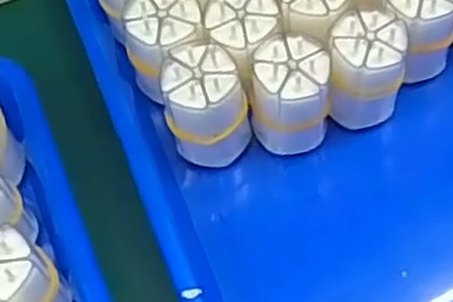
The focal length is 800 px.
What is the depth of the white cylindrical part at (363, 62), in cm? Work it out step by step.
Edge pixels: (367, 10), (367, 128)
Physical size ≈ 6.1 cm
Size in pixels = 128 - 10 = 118 px
Distance = focal length × physical size / size in pixels = 800 × 6.1 / 118 = 41.4 cm
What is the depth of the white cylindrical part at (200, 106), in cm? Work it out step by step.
Edge pixels: (193, 44), (218, 168)
Physical size ≈ 6.3 cm
Size in pixels = √((218 - 193)² + (168 - 44)²) = 126 px
Distance = focal length × physical size / size in pixels = 800 × 6.3 / 126 = 40.0 cm
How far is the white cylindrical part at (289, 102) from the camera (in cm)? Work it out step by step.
Edge pixels: (292, 35), (287, 155)
Physical size ≈ 6.1 cm
Size in pixels = √((292 - 287)² + (155 - 35)²) = 120 px
Distance = focal length × physical size / size in pixels = 800 × 6.1 / 120 = 40.7 cm
